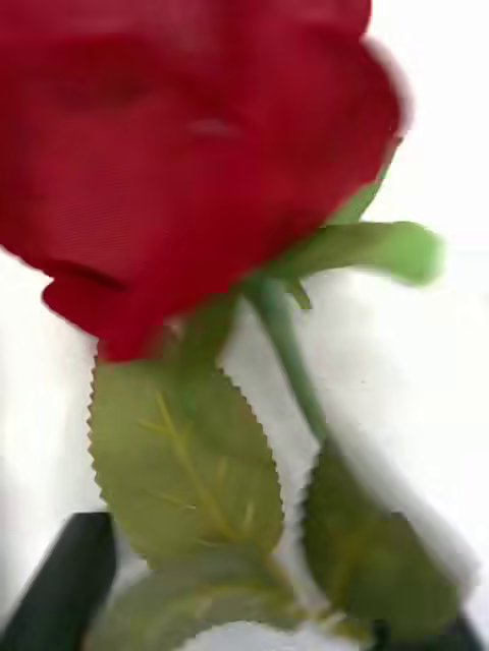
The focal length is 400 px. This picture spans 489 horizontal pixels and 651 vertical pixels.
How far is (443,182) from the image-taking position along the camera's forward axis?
0.402 feet

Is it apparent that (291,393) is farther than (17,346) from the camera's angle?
Yes

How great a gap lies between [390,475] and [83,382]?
0.095 m

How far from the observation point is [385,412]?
0.399 feet

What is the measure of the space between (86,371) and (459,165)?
12.7 centimetres

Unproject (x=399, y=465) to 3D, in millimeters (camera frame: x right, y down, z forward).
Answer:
(49, 43, 123)

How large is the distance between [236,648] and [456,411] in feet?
0.320

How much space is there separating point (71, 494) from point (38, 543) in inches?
0.61

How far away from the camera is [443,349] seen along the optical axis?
124 mm

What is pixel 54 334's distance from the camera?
10.4 cm

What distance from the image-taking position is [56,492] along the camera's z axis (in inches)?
4.15

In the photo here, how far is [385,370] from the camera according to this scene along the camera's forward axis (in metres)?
0.121

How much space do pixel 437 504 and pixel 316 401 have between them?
53 mm

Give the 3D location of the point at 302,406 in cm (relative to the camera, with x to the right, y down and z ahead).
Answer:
(1.8, 2.5, 12.3)

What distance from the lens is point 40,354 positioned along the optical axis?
0.104 meters

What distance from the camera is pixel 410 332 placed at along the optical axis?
122 mm

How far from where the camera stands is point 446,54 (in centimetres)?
12.1

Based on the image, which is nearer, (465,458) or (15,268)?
(15,268)

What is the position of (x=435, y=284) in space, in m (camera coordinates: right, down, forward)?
(0.060, -0.013, 0.123)

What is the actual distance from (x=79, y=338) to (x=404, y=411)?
0.321 ft
